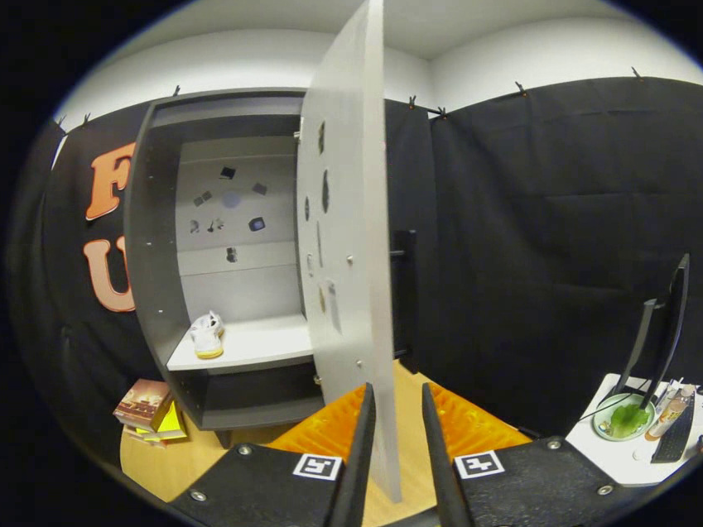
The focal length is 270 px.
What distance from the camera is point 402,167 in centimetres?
118.8

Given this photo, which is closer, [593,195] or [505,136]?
[593,195]

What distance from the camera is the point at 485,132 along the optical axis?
3.303 ft

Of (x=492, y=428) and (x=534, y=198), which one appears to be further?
(x=534, y=198)

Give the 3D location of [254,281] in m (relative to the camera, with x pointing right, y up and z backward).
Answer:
(-0.283, -0.057, -0.753)

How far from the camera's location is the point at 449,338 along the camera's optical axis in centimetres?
127.9

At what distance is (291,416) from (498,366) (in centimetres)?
94.7

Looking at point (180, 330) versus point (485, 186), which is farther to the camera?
point (485, 186)

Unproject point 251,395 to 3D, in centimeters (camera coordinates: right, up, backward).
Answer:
(-28.8, -39.5, -61.8)

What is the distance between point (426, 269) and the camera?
1.271 metres

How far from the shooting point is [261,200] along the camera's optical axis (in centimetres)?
74.9

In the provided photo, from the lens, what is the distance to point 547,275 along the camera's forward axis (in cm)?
81.0

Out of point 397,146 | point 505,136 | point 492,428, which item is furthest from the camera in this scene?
point 397,146

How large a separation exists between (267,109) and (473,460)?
2.113ft

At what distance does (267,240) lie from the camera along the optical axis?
2.486ft

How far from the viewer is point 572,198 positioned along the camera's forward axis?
2.263 feet

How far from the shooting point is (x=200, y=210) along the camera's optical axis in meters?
0.686

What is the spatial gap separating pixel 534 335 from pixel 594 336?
10.40 inches

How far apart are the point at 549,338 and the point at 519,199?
64.8cm

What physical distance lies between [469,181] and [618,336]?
998mm

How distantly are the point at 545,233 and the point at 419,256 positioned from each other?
0.594 meters

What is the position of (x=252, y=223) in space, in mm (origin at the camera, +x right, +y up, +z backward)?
(-288, 131, -744)

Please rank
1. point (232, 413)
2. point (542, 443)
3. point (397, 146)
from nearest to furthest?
point (542, 443) → point (232, 413) → point (397, 146)
